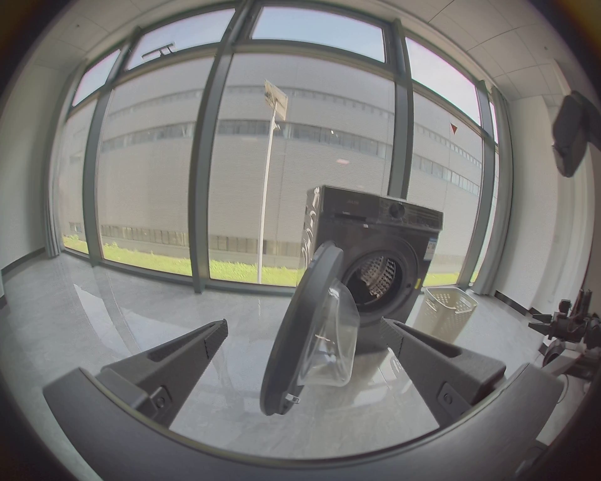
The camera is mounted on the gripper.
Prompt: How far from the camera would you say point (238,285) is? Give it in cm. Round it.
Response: Around 125 centimeters.

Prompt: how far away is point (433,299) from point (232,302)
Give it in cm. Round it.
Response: That's roughly 133 centimeters.

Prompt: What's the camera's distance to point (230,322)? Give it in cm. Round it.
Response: Close to 90 centimeters.

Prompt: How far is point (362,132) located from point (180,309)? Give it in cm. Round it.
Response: Roughly 183 centimeters.

